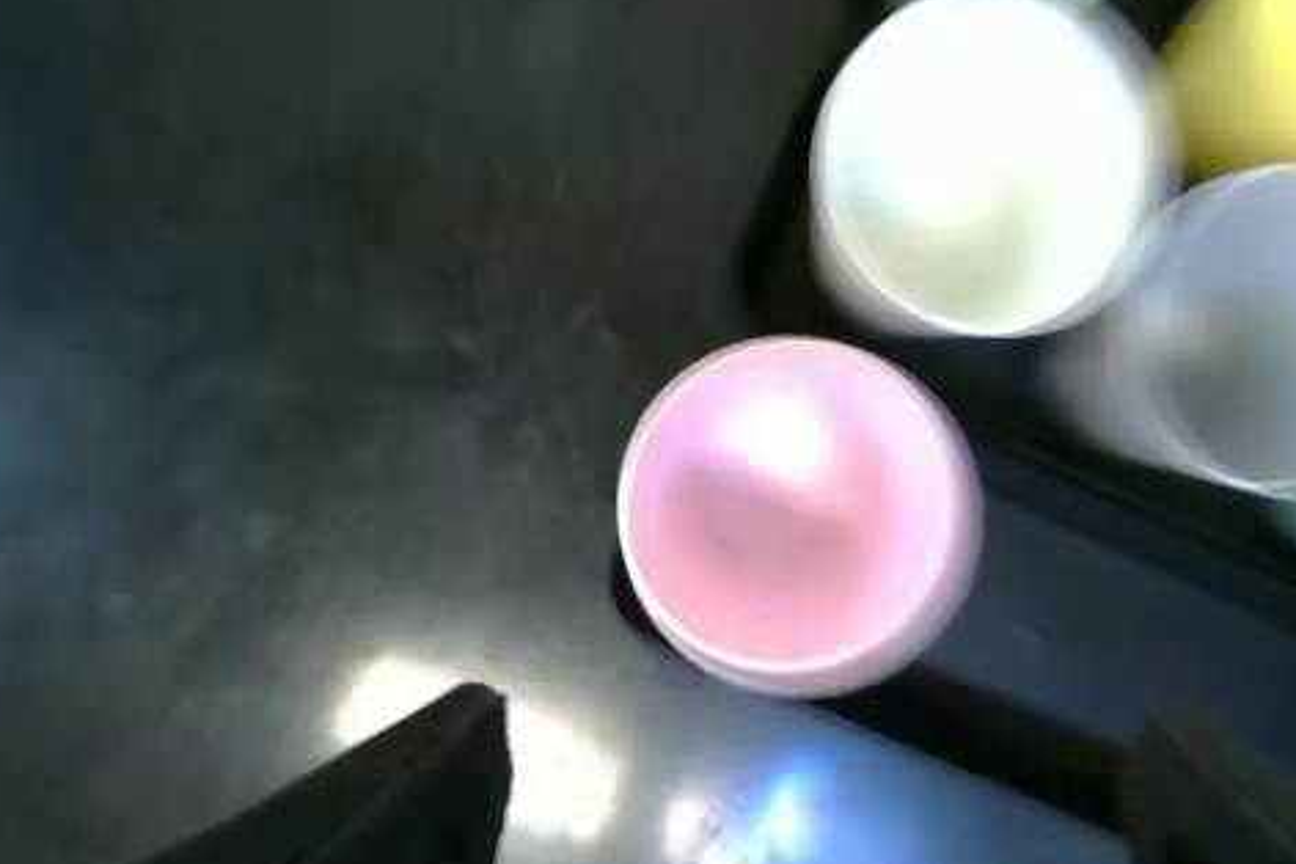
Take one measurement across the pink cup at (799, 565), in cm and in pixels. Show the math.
Actual size ~ 8.1 cm
Endpoints: (799, 337), (799, 697)
Size in pixels = 697 - 337 = 360 px
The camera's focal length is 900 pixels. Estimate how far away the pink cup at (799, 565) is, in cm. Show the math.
Distance = focal length * actual size / size in pixels = 900 * 8.1 / 360 = 20.2 cm
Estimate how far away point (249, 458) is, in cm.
26.9
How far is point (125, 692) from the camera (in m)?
0.264
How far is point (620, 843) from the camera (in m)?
0.279
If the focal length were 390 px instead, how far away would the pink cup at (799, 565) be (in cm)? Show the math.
Distance = focal length * actual size / size in pixels = 390 * 8.1 / 360 = 8.8 cm
